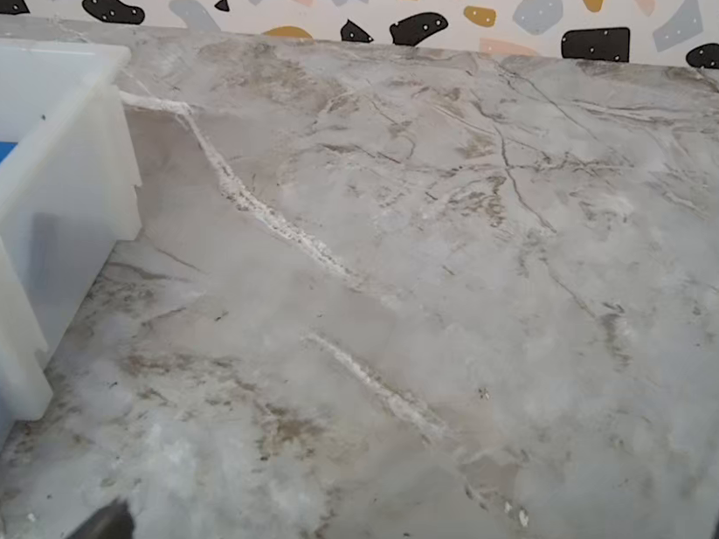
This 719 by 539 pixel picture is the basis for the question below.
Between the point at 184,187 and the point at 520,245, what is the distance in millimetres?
180

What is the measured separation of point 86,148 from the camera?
0.797ft

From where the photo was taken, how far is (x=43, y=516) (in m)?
0.209

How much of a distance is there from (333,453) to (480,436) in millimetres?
55

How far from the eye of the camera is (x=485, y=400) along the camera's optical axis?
0.234m

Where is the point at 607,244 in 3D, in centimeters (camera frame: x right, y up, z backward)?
(13.0, 1.3, -29.5)

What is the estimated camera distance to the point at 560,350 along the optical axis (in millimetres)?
250

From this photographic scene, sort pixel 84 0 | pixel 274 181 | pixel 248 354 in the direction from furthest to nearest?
pixel 84 0, pixel 274 181, pixel 248 354

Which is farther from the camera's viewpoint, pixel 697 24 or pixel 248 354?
pixel 697 24

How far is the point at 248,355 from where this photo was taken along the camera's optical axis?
0.250 metres

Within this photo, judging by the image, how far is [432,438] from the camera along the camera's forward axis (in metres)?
0.224

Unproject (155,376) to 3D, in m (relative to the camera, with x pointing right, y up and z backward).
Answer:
(-0.077, -0.037, -0.243)

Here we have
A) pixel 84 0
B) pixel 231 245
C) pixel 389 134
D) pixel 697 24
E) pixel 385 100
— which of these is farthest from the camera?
pixel 84 0

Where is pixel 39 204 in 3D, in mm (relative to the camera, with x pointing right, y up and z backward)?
(-109, 22, -215)

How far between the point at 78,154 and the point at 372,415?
14.8cm

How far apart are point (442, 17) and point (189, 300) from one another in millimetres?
310

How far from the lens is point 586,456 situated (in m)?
0.217

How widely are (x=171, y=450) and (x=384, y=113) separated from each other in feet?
0.777

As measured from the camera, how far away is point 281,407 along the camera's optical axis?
0.234 metres

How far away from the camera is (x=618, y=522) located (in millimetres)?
201

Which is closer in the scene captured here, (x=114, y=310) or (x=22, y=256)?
(x=22, y=256)

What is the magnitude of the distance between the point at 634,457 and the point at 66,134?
0.236 metres

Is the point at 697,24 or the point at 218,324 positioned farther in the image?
the point at 697,24
